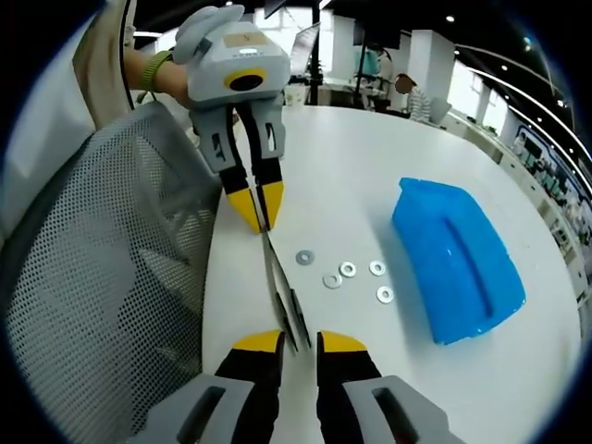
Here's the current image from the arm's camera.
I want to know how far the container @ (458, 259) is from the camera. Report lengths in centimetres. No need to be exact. Somewhere near 18 centimetres.
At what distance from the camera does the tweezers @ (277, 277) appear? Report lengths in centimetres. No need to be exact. The camera is 17 centimetres from the tweezers @ (277, 277).
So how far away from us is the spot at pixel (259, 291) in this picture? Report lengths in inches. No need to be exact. Around 6 inches.
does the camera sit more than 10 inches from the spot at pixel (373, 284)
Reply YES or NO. NO
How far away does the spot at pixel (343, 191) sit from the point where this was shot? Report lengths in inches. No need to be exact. It's 10 inches away.
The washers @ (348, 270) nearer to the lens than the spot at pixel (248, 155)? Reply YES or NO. YES
